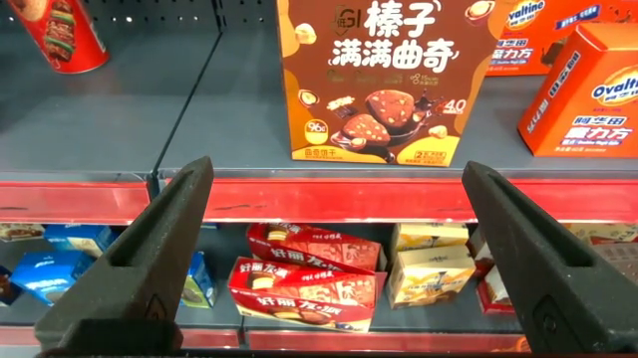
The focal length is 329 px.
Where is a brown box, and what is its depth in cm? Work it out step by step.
Position in the image: (384, 81)
Edge pixels: (283, 83), (482, 83)
Size in pixels = 482 − 283 = 199 px
Actual size ≈ 13.1 cm
Depth = focal length × actual size ÷ size in pixels = 329 × 13.1 ÷ 199 = 21.7 cm
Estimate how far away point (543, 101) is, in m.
0.266
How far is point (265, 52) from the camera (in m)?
0.430
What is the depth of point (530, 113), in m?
0.285
